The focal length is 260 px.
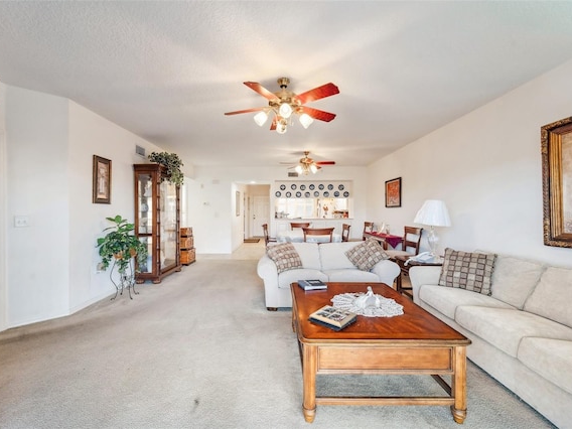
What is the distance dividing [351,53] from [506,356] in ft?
8.05

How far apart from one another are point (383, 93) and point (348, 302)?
2195 mm

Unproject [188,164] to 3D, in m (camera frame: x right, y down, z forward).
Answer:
(-2.51, -1.28, 6.70)

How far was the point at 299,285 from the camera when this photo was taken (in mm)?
2642

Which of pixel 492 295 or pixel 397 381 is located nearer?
pixel 397 381

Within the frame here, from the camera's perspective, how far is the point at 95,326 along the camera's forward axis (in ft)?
8.88

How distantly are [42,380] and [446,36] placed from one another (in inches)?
150

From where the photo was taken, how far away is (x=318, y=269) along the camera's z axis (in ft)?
11.7

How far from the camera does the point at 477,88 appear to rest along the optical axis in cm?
277

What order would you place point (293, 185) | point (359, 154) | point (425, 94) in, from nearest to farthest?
1. point (425, 94)
2. point (359, 154)
3. point (293, 185)

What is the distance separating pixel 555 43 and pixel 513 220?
1568 mm

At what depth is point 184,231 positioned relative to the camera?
566 centimetres

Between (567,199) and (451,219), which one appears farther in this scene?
(451,219)

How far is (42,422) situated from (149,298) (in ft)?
7.15

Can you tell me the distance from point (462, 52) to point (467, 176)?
1.79 metres

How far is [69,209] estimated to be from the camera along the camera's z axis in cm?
298

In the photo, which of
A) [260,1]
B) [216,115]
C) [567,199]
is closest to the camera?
[260,1]

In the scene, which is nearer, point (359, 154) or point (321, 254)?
point (321, 254)

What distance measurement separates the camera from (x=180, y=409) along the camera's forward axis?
5.29ft

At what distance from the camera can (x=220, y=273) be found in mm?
5039

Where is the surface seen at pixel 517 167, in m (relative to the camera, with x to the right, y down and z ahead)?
(2.35, -0.48, 2.79)

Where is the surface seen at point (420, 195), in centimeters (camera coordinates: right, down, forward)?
(230, -32, 464)

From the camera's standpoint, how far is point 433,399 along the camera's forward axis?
156 centimetres
